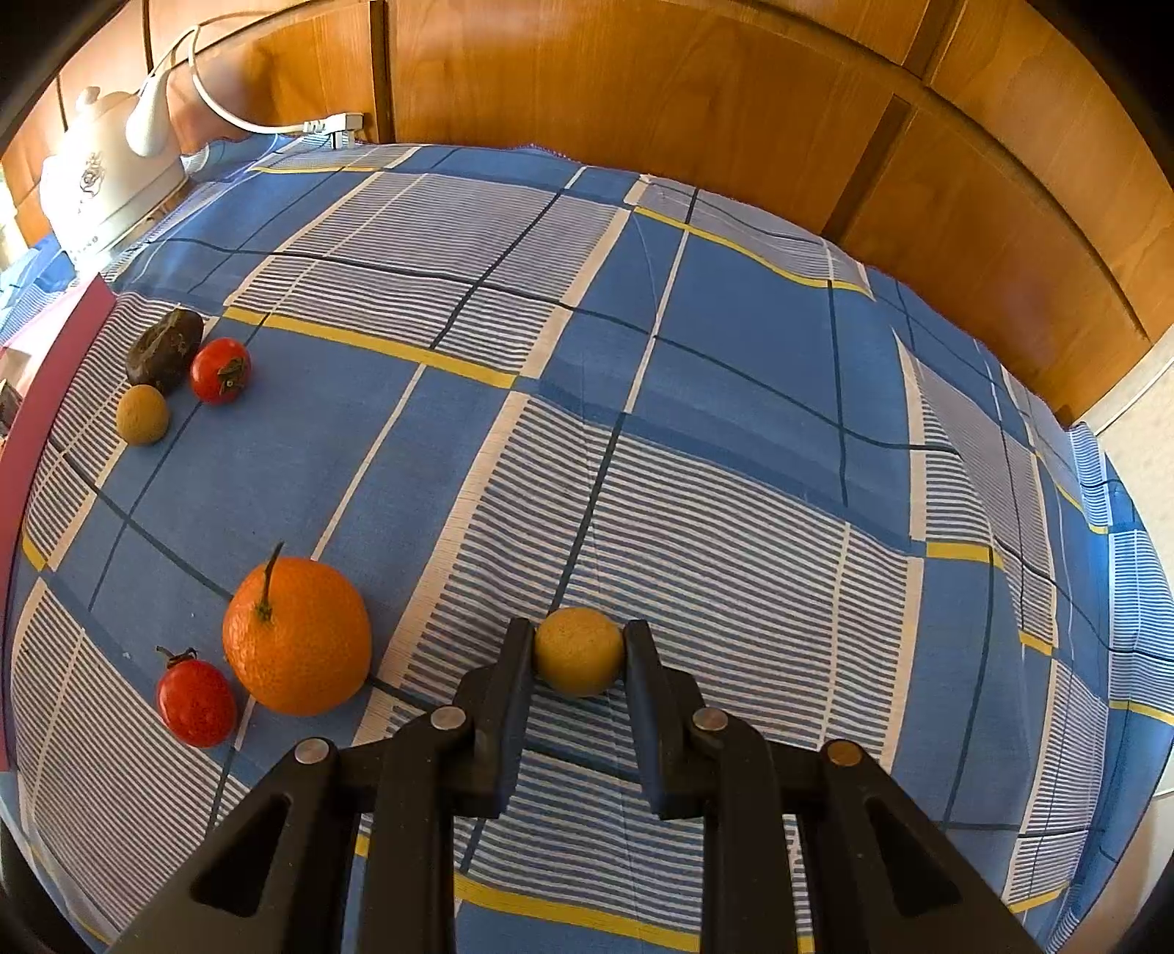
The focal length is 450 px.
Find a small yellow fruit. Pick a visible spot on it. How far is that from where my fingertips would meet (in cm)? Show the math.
Where the fingertips would meet: at (581, 637), depth ≈ 12.9 cm
Small yellow fruit: at (577, 643), depth ≈ 10.8 cm
Forward = object depth − fingertip depth = 10.8 − 12.9 = -2.1 cm
Right of the fingertips ≈ -0.1 cm
Down from the fingertips ≈ -0.4 cm
Straight-line distance = √(forward² + right² + down²) = √((-2.1)² + (-0.1)² + (-0.4)²) = 2.1 cm
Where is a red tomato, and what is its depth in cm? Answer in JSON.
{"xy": [221, 365], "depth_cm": 12.6}
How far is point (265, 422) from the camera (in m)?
0.139
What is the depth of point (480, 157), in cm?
23.7
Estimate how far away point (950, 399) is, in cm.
20.6
